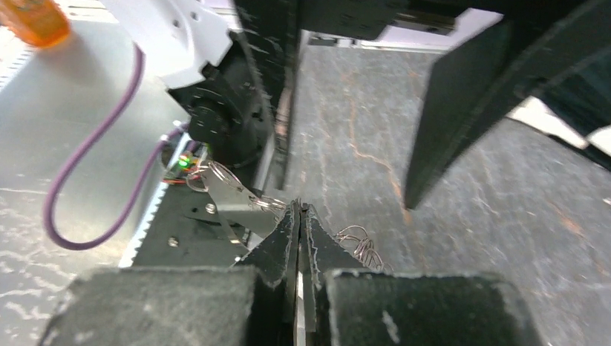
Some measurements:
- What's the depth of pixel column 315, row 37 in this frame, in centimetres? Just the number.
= 53.2
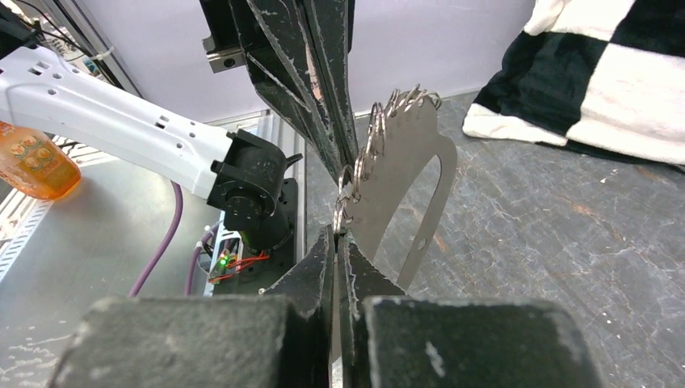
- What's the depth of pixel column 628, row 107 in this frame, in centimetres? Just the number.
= 39.7
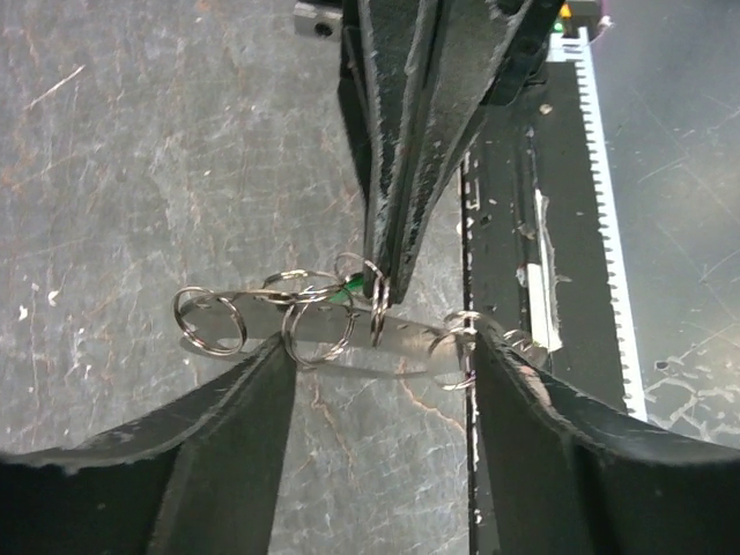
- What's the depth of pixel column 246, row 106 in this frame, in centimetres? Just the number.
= 47.4
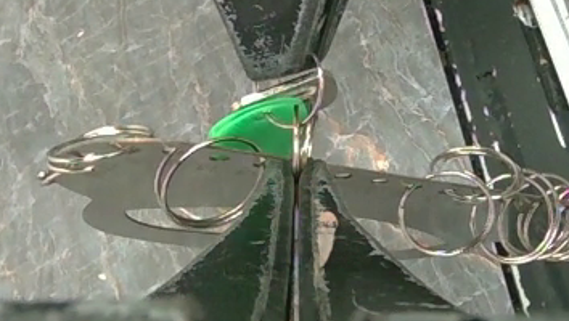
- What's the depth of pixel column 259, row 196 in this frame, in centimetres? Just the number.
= 12.6
